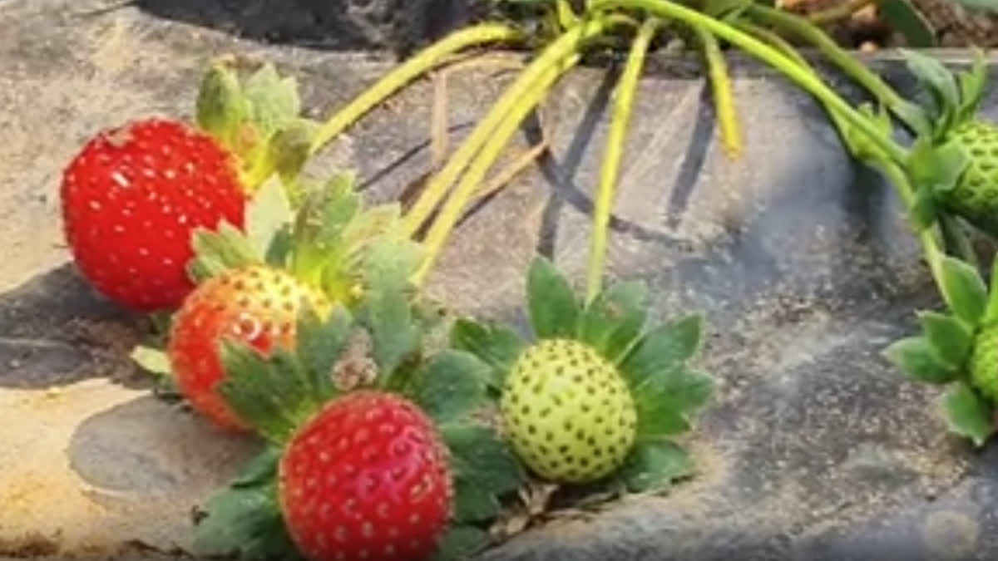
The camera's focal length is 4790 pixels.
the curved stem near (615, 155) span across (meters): 0.003
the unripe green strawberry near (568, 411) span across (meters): 0.025
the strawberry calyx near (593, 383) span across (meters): 0.046
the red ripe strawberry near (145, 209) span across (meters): 0.032
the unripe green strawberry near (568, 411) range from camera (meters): 0.799
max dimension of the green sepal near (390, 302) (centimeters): 2.2
